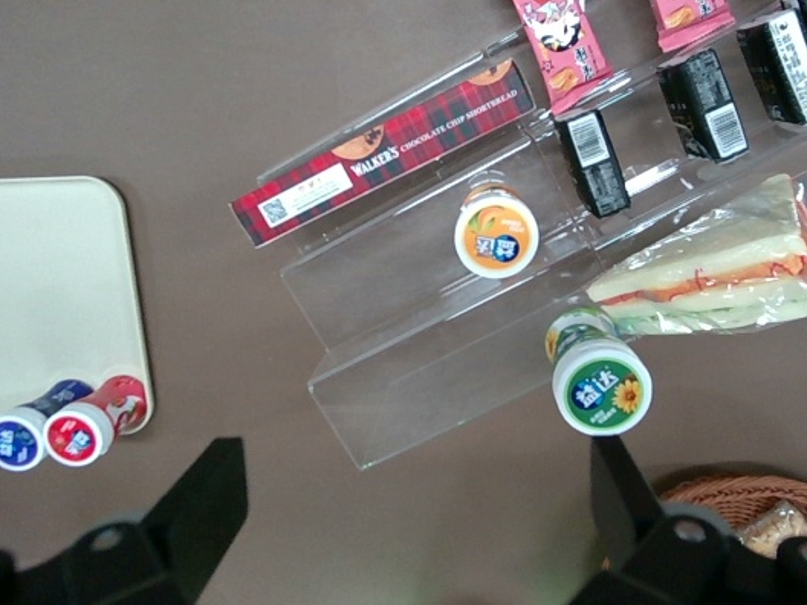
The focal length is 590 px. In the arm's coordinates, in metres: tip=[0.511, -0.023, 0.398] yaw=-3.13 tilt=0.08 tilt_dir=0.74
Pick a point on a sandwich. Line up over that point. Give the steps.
Sandwich: at (745, 268)
Where the gripper would land: (469, 255)
Offset right in the picture ~ 0.151 m
Offset up in the picture ~ 0.005 m (measured parallel to the ground, though from here the point appears below the landing spot)
Picture right, in the arm's axes = (cos(yaw), sin(yaw)) = (cos(-3.13), sin(-3.13)) = (-1.000, -0.012)
Picture up, in the arm's axes = (-sin(yaw), cos(yaw)) = (0.012, -1.000)
Move = offset right * picture right + offset up * picture up = 0.151 * (-1.000, -0.012) + 0.005 * (0.012, -1.000) = (-0.151, -0.007) m
Goal = tip + move = (0.511, -0.023) + (-0.151, -0.007) = (0.360, -0.030) m
Distance to move = sqrt((-0.151)**2 + (-0.007)**2) = 0.151 m
Lined up before moving (within 0.02 m)? 0.151 >= 0.02, so no
